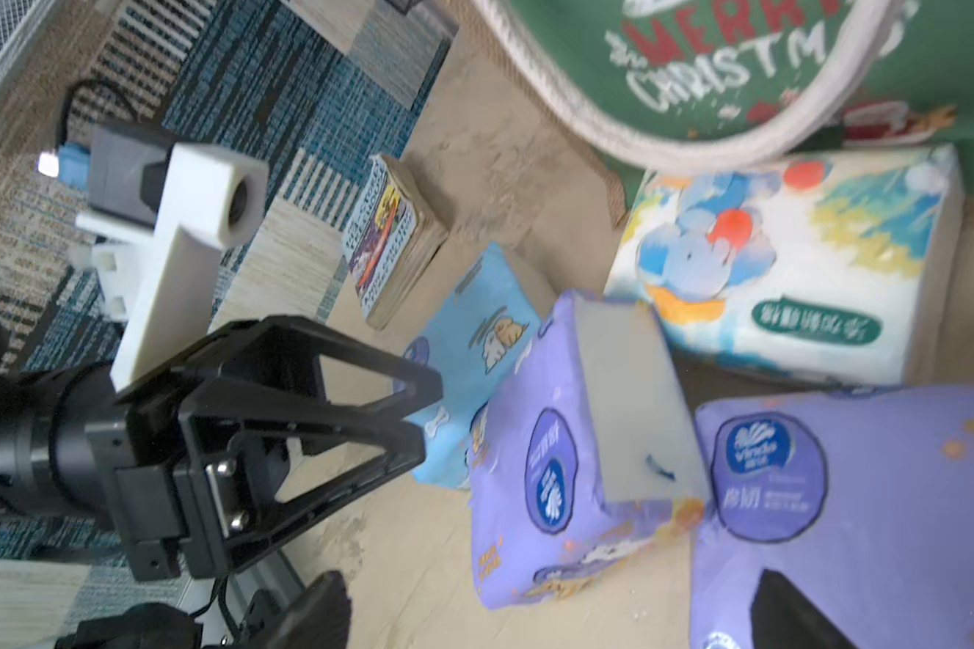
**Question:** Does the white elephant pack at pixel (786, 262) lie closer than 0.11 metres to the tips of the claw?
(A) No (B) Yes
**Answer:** (A) No

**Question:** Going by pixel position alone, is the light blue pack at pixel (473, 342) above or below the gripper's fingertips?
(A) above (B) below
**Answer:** (A) above

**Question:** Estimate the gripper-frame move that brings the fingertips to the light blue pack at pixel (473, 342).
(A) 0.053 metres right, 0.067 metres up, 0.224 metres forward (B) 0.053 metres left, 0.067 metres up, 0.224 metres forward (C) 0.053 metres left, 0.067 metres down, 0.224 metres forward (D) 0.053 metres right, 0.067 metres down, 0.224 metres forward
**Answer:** (C) 0.053 metres left, 0.067 metres down, 0.224 metres forward

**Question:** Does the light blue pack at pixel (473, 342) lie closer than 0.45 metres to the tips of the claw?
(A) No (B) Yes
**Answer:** (B) Yes

